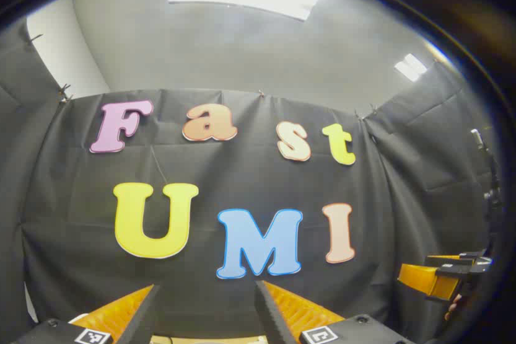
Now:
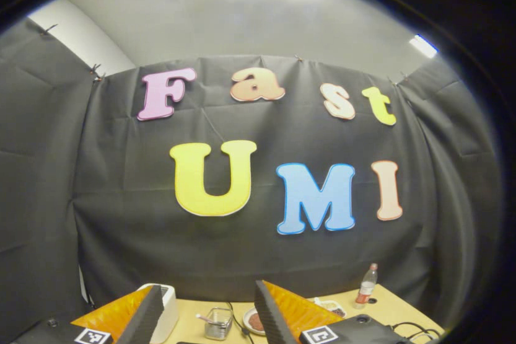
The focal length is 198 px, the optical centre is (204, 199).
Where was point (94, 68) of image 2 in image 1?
[64, 88]
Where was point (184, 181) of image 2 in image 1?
[124, 221]
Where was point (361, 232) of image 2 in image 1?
[307, 276]
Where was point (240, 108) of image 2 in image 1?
[189, 148]
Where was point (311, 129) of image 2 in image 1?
[260, 172]
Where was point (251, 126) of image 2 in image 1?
[198, 167]
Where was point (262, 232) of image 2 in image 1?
[202, 275]
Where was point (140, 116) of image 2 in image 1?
[92, 148]
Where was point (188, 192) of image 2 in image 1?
[127, 232]
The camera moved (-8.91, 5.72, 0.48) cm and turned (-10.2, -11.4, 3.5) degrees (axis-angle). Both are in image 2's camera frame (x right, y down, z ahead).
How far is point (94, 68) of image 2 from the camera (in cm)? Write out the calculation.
Same point in image 1: (64, 88)
Lens distortion: too large to triangulate
Estimated depth ~ 90.8 cm
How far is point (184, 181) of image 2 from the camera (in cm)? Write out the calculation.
Same point in image 1: (124, 221)
Lens distortion: too large to triangulate
Estimated depth ~ 84.4 cm
